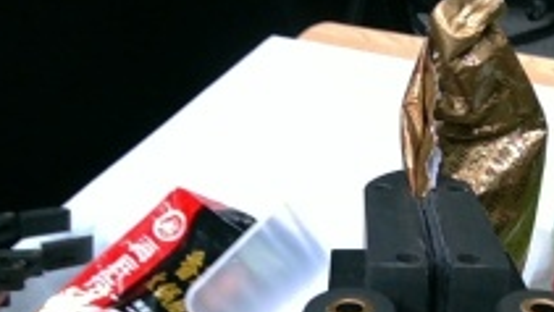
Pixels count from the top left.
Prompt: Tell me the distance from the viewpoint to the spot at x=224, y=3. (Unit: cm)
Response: I'd estimate 139.4 cm.

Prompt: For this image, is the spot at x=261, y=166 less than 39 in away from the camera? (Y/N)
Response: Y

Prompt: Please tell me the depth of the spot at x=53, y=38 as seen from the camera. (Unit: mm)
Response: Estimated at 1156 mm.

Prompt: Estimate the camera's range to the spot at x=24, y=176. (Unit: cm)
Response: Its depth is about 117.8 cm.

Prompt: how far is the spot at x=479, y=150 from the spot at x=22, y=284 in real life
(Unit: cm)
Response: Best guess: 40.5 cm.

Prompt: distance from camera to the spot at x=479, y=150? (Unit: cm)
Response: Depth: 12.6 cm.

